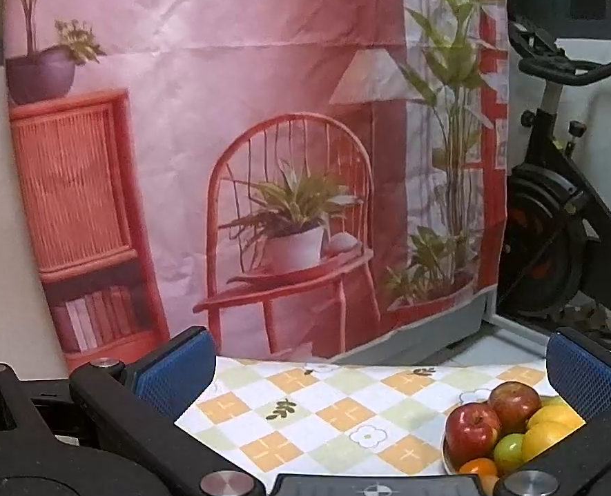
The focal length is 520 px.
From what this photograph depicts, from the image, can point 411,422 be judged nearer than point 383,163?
Yes

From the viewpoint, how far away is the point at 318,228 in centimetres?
114.1

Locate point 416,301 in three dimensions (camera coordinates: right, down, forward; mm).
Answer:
(298, 146, 1375)

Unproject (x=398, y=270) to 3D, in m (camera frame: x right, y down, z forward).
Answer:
(0.236, 0.059, 1.311)

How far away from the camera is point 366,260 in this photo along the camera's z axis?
48.77 inches

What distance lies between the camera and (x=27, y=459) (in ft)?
0.214

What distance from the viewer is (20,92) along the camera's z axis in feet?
2.415

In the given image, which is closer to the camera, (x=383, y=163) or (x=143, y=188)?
(x=143, y=188)

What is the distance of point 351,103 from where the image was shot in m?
1.096

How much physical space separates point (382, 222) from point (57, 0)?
2.863 feet

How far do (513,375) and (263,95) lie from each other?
68.4 centimetres

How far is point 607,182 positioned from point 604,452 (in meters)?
1.763

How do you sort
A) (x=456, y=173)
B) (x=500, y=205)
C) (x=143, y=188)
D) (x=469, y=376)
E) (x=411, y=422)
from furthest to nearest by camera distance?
(x=500, y=205) > (x=456, y=173) > (x=143, y=188) > (x=469, y=376) > (x=411, y=422)

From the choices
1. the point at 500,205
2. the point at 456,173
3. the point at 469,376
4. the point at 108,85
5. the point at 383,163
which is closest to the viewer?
the point at 469,376

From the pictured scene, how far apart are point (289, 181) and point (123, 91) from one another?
15.49 inches

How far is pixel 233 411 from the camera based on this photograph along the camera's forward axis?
649mm

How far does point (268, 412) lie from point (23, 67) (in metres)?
0.658

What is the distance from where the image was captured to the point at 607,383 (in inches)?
3.68

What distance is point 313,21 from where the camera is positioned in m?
0.992

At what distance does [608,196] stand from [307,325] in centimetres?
111.9

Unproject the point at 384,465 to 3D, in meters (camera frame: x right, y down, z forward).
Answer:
(0.081, 0.243, 0.534)

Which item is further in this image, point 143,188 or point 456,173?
point 456,173

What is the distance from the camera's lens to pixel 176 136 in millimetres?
910
